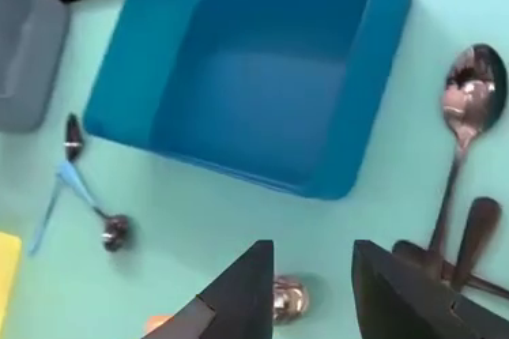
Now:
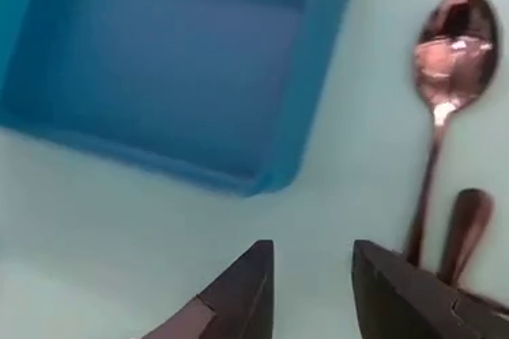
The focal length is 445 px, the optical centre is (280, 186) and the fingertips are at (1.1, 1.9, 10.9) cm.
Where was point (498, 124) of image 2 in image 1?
[507, 147]
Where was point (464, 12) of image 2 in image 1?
[475, 62]
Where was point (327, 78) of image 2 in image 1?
[375, 113]
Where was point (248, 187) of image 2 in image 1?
[301, 193]
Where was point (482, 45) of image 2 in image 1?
[488, 86]
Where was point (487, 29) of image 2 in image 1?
[492, 73]
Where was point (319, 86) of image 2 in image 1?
[367, 118]
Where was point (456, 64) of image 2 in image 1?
[467, 102]
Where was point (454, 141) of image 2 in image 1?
[472, 161]
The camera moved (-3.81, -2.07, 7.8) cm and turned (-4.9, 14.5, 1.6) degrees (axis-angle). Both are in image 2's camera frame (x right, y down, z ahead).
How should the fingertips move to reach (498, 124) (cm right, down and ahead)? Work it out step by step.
Same point in image 1: (507, 147)
Lens distortion: small
With the camera's turn undone = (507, 147) rotated by (4.9, -14.5, -1.6) degrees = (379, 109)
Parallax in x = 379 - 498 = -119 px
Pixels from centre = 379 - 280 = 99 px
Depth = (focal length * move right - pixels from centre * move ahead) / parallax = (445 * (-3.81) - 99 * 7.8) / (-119) = (-1695.45 - 772.2) / (-119) = -2467.65 / (-119) = 20.7 cm
Right of the camera = (x - centre x) * depth / focal length = (498 - 280) * 20.7 / 445 = 10.1 cm
Down from the camera = (y - centre y) * depth / focal length = (124 - 186) * 20.7 / 445 = -2.9 cm
From the fingertips = (right, down, depth) - fingertips = (10.1, -2.9, 20.7) - (1.1, 1.9, 10.9) = (9.0, -4.8, 9.8) cm
Would closing now pinch that exact spot? no
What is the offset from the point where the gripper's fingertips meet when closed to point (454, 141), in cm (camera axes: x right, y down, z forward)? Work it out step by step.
Same point in image 1: (472, 161)
Lens distortion: small
With the camera's turn undone = (472, 161) rotated by (4.9, -14.5, -1.6) degrees = (349, 122)
Parallax in x = 349 - 454 = -105 px
Pixels from centre = 349 - 280 = 69 px
Depth = (focal length * move right - pixels from centre * move ahead) / parallax = (445 * (-3.81) - 69 * 7.8) / (-105) = (-1695.45 - 538.2) / (-105) = -2233.65 / (-105) = 21.3 cm
Right of the camera = (x - centre x) * depth / focal length = (454 - 280) * 21.3 / 445 = 8.3 cm
Down from the camera = (y - centre y) * depth / focal length = (141 - 186) * 21.3 / 445 = -2.2 cm
From the fingertips = (right, down, depth) - fingertips = (8.3, -2.2, 21.3) - (1.1, 1.9, 10.9) = (7.2, -4.1, 10.4) cm
Would closing now pinch that exact spot? no
